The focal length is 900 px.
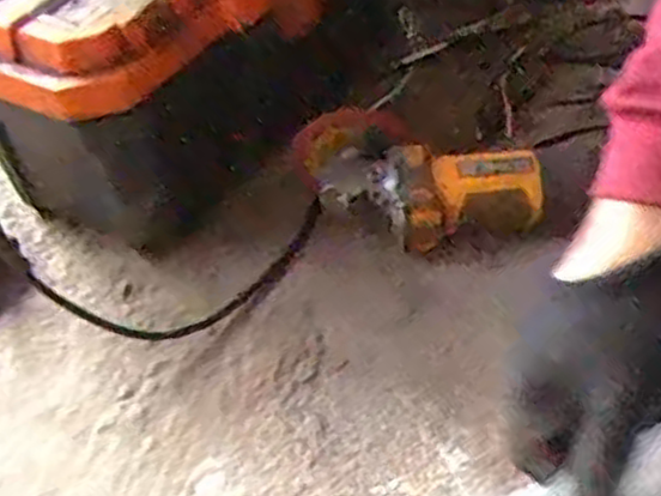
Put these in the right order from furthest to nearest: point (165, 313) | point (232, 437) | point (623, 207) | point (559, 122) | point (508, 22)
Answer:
point (508, 22)
point (559, 122)
point (165, 313)
point (232, 437)
point (623, 207)

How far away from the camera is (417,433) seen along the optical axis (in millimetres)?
597

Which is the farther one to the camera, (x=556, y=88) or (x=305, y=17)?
(x=556, y=88)

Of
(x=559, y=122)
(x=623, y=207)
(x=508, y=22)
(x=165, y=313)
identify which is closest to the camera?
(x=623, y=207)

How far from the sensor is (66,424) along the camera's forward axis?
64.0cm

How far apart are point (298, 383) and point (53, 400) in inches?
6.73

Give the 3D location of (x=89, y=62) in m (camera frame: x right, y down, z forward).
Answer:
(-0.159, -0.124, 0.619)

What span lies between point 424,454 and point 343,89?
406 millimetres

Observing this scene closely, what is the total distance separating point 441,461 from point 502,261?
6.43 inches

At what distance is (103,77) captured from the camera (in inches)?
24.17

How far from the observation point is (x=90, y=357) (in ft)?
2.227

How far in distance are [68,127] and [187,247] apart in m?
0.145

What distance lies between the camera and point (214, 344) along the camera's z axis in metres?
0.672

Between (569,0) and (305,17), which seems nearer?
(305,17)

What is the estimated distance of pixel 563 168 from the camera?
0.706 m

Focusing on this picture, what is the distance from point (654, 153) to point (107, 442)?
419 millimetres

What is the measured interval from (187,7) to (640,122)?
381 millimetres

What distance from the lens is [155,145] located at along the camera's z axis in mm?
666

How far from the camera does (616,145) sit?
0.383 m

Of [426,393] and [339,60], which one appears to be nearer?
[426,393]

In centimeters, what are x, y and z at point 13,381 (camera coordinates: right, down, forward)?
(-22.3, 9.4, 67.4)

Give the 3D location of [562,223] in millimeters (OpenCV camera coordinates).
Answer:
(176, -19, 672)

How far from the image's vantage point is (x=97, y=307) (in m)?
0.712
